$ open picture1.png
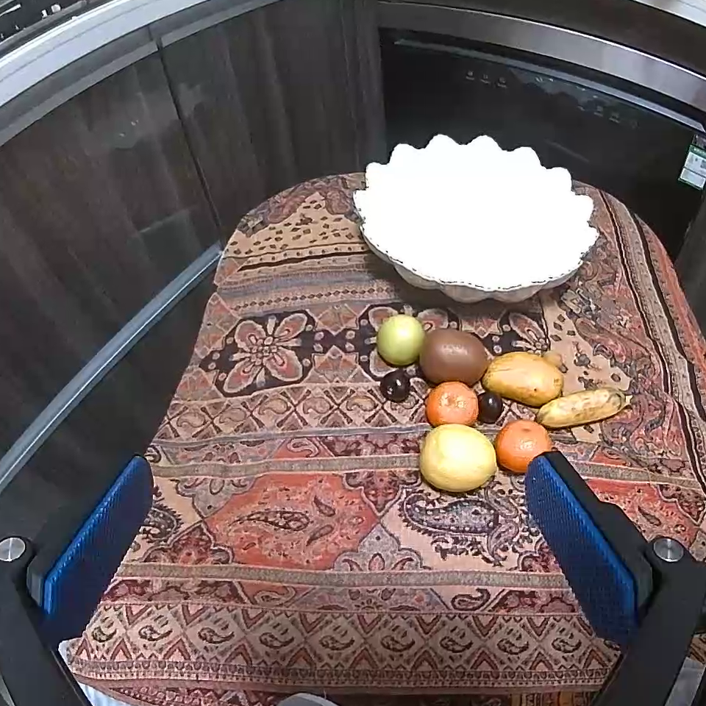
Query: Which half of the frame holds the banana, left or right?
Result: right
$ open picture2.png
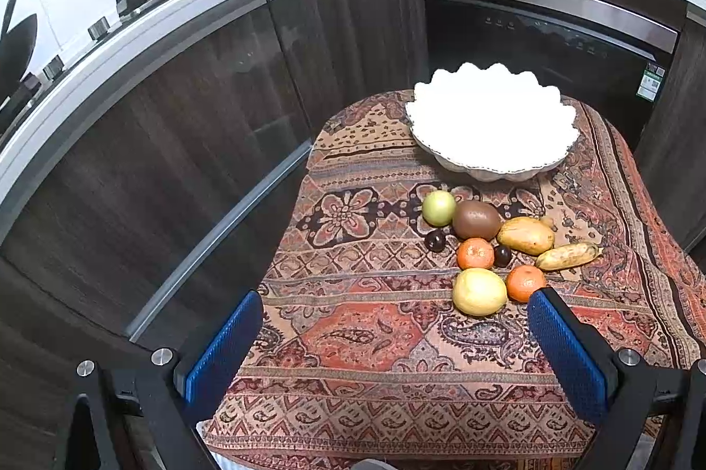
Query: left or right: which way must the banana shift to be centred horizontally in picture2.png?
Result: left
